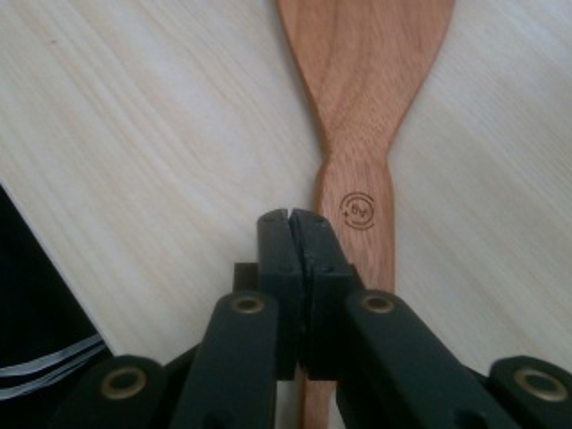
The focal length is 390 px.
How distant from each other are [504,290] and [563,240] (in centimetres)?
3.0

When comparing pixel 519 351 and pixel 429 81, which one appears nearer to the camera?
pixel 519 351

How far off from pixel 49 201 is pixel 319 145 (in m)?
0.091

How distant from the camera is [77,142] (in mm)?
121

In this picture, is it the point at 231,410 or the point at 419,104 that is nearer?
the point at 231,410

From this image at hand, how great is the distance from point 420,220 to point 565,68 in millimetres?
96

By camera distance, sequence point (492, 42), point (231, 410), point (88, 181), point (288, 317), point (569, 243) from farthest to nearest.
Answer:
point (492, 42) > point (569, 243) > point (88, 181) > point (288, 317) > point (231, 410)

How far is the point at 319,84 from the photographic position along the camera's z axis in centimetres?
14.3

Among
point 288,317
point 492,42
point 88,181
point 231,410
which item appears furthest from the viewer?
point 492,42

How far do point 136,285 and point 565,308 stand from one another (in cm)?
13.6

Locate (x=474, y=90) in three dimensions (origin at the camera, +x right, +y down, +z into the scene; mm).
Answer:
(71, -47, 154)

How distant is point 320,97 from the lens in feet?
0.463

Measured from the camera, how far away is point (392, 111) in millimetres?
144

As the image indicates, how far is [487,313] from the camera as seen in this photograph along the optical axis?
0.418 feet

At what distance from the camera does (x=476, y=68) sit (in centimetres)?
15.7

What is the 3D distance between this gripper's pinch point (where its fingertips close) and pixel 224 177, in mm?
32

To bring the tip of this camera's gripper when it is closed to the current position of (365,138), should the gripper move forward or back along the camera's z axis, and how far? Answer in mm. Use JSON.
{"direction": "forward", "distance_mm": 26}

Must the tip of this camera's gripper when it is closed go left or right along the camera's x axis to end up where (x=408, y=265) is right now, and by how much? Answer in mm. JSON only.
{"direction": "right", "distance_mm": 39}

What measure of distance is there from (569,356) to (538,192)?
0.055 metres

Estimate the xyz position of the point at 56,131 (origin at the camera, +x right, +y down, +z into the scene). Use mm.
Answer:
(-75, -27, 121)

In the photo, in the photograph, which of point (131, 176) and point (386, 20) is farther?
point (386, 20)

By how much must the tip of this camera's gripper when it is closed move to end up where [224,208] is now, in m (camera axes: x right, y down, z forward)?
(-0.019, -0.008, 0.013)

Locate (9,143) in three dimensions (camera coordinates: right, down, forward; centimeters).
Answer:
(-8.9, -2.3, 11.7)

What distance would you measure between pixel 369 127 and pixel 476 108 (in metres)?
0.044

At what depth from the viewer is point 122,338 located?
0.108 m

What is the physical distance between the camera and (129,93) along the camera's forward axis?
0.129 m

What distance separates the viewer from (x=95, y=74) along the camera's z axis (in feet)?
0.424
